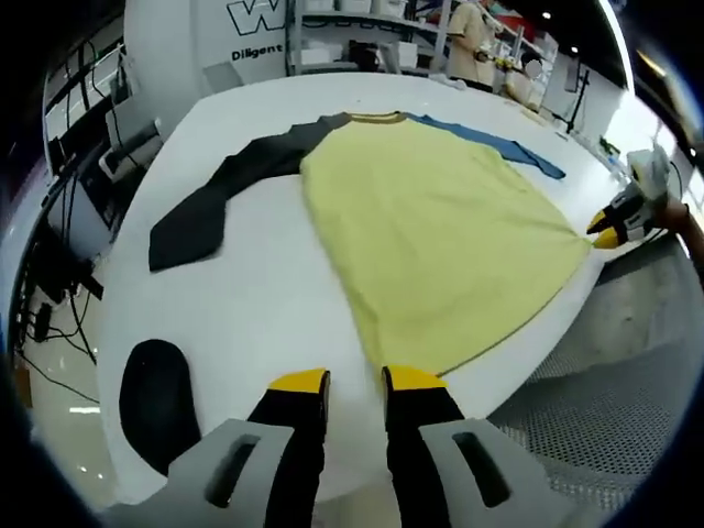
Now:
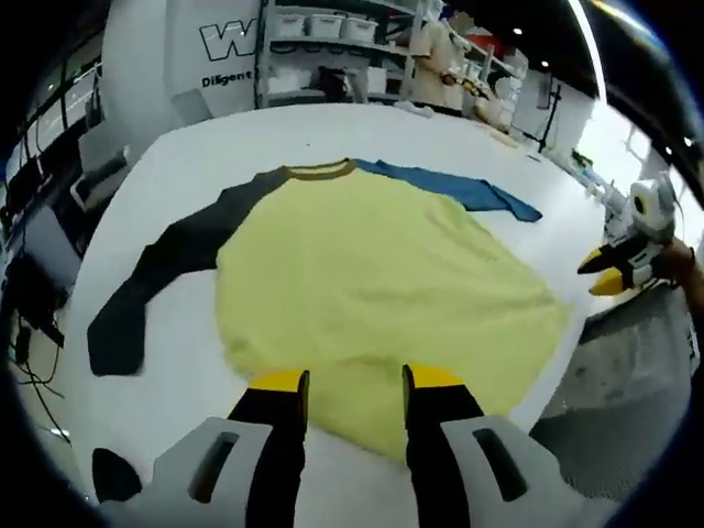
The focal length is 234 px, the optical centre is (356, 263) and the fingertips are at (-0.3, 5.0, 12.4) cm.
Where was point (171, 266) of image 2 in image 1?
[251, 173]
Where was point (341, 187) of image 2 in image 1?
[395, 131]
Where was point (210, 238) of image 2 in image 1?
[290, 153]
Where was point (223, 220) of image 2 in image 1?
[300, 143]
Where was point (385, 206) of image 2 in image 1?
[436, 145]
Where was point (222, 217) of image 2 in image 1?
[296, 142]
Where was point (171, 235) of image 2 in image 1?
[253, 148]
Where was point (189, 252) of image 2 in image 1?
[270, 162]
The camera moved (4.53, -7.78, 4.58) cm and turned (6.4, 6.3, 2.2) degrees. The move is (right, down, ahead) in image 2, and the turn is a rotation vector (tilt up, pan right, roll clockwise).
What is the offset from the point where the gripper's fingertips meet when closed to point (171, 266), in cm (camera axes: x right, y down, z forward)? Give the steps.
In image 1: (251, 173)
Lens distortion: too large to triangulate
Depth ~ 19.3 cm
Right of the camera ~ -20.1 cm
Down from the camera ~ 0.3 cm
Offset = (right, down, depth) - fingertips = (-20.1, 0.3, 19.3) - (-0.3, 5.0, 12.4) = (-19.8, -4.7, 6.9) cm
Would closing now pinch that exact spot? no
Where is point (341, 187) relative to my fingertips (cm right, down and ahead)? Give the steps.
In image 1: (395, 131)
Lens distortion: too large to triangulate
Depth ~ 33.4 cm
Right of the camera ~ -2.3 cm
Down from the camera ~ -11.3 cm
Offset = (right, down, depth) - fingertips = (-2.3, -11.3, 33.4) - (-0.3, 5.0, 12.4) = (-2.0, -16.3, 21.0) cm
Would closing now pinch that exact spot? no
